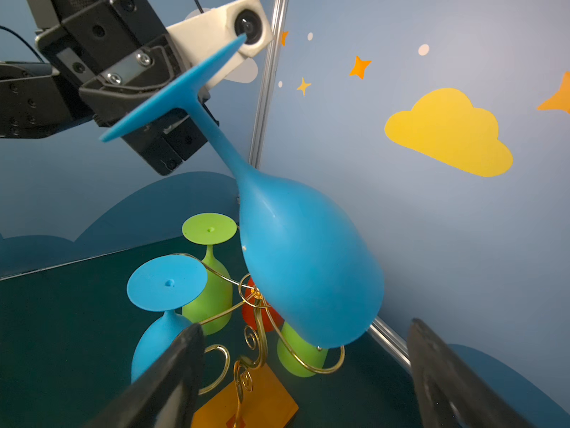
Q: Is it the spot at pixel x=33, y=334 or the spot at pixel x=181, y=144 that's closer to the camera?
A: The spot at pixel x=181, y=144
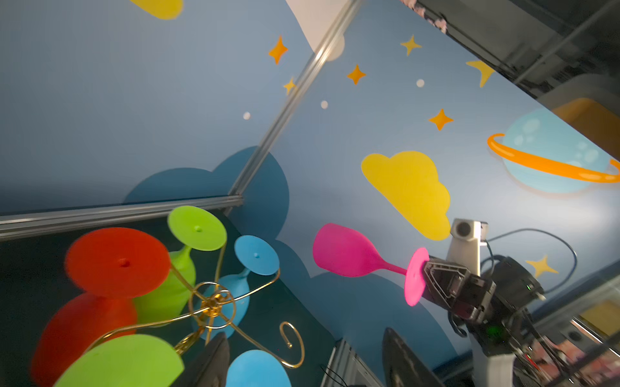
Q: Is it the spot at pixel x=54, y=183 or the spot at pixel x=397, y=251 that's closer to the camera?
A: The spot at pixel x=54, y=183
